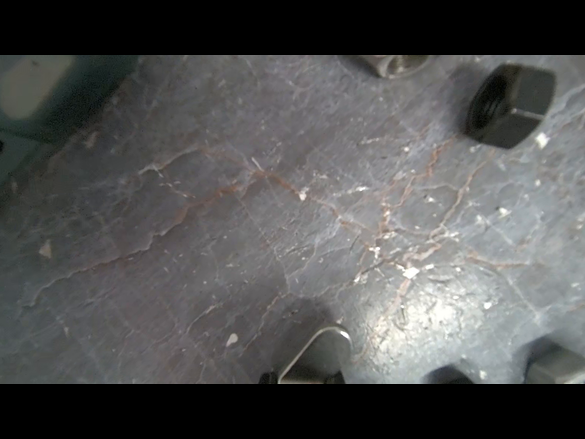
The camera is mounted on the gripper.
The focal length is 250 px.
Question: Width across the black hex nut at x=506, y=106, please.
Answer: 2 cm

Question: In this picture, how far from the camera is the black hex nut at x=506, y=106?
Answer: 7 cm

